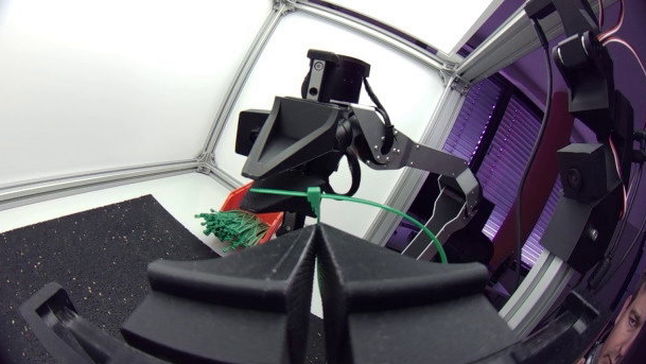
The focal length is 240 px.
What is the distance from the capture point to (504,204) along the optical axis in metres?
2.25

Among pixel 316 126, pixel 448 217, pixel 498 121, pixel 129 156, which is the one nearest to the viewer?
pixel 316 126

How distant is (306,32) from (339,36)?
0.13 meters

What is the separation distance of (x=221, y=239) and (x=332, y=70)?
462mm

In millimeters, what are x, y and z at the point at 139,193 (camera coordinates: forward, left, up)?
(535, 516, -44)

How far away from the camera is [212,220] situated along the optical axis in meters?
0.51

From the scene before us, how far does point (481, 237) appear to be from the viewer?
1.20m

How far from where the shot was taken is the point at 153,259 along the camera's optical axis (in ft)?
1.25

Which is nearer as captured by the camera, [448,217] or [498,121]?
[448,217]

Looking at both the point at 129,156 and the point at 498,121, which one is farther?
the point at 498,121

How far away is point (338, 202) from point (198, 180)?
525 millimetres

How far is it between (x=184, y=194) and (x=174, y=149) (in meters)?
0.19

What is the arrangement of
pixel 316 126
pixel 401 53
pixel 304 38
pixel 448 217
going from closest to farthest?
1. pixel 316 126
2. pixel 448 217
3. pixel 401 53
4. pixel 304 38

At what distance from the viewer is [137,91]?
0.46 m

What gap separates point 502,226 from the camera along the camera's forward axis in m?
1.89

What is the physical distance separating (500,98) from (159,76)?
3.00 meters

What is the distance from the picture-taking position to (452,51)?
59.3cm

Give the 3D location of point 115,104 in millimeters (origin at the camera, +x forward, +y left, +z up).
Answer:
(409, 520, 182)

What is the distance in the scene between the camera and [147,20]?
0.36m

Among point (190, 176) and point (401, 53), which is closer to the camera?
point (401, 53)

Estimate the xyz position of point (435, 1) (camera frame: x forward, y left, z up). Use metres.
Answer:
(0.419, -0.283, 0.435)

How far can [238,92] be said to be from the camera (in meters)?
0.85

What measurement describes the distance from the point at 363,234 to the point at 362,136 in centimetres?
65.4
